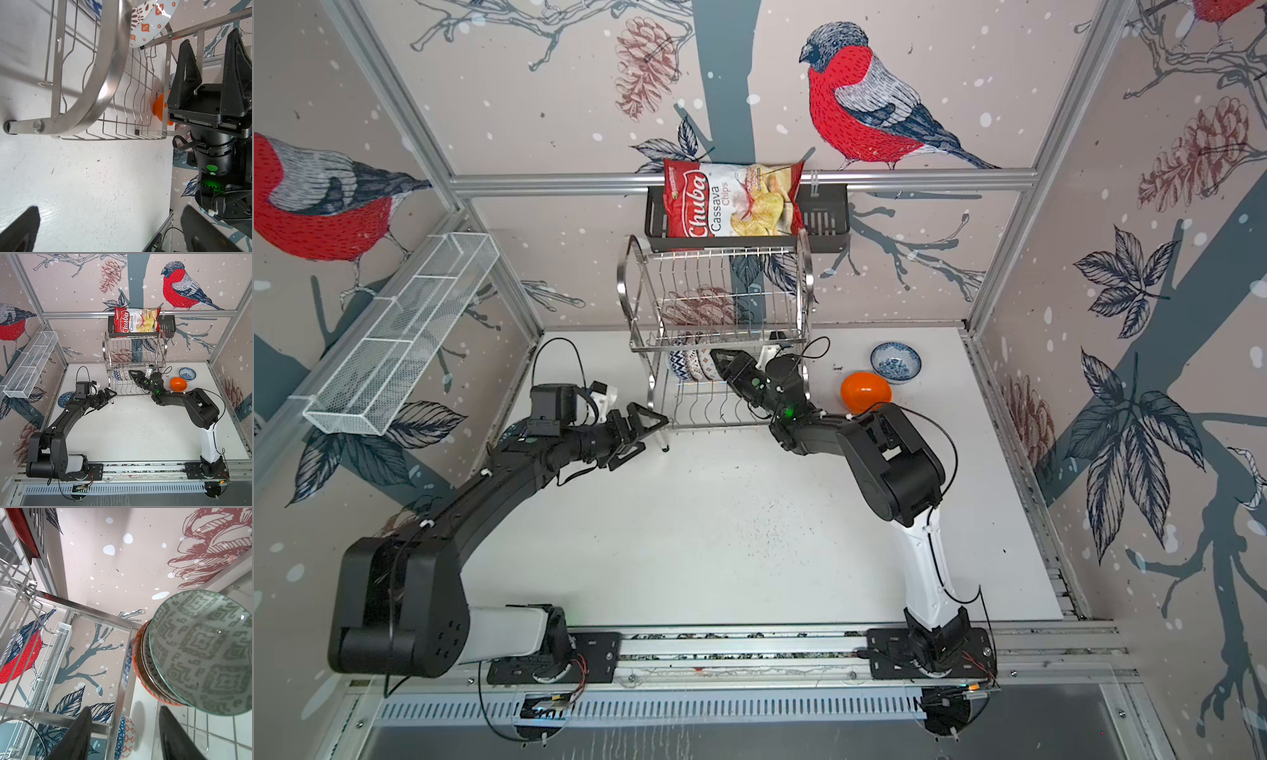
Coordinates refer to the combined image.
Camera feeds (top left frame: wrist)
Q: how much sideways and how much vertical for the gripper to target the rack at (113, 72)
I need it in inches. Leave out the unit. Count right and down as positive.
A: [0, -3]
